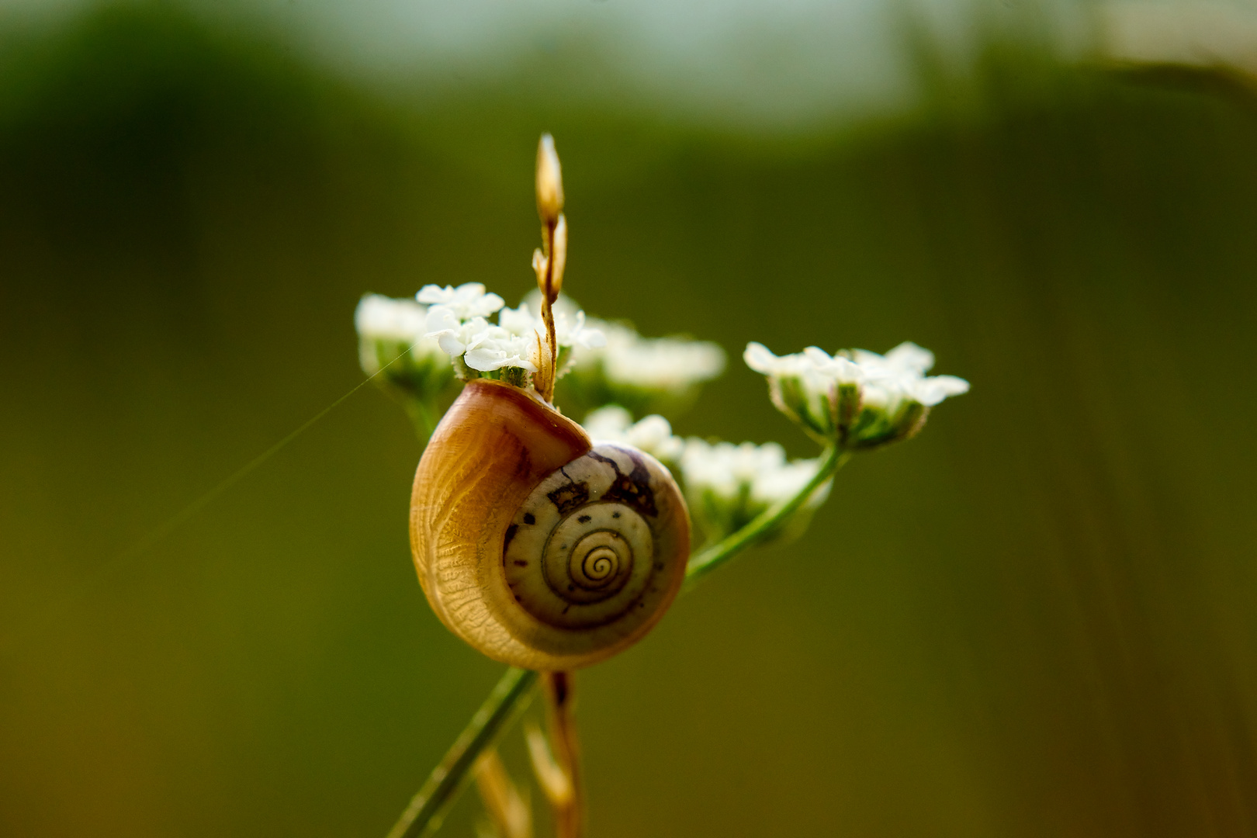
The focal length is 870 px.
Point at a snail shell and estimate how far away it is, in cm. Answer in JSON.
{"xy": [543, 533], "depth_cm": 3.8}
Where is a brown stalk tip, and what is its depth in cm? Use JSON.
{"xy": [548, 182], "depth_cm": 3.4}
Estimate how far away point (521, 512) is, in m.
0.038
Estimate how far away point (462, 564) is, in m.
0.037
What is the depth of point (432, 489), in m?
0.038
